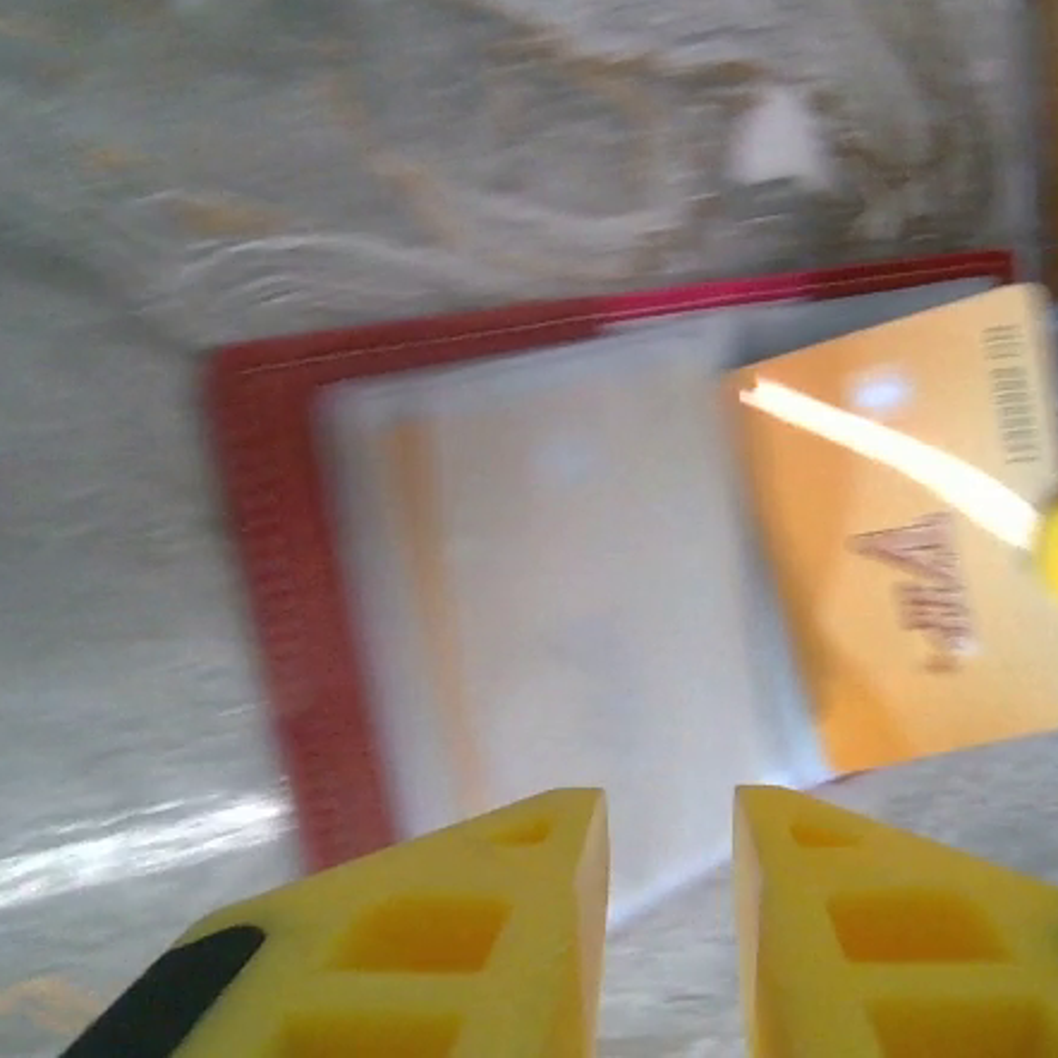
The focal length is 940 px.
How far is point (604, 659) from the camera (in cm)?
15.2
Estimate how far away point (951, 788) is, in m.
0.225
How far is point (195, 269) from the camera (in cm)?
11.7
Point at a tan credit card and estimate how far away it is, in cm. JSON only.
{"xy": [901, 441], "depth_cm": 15.8}
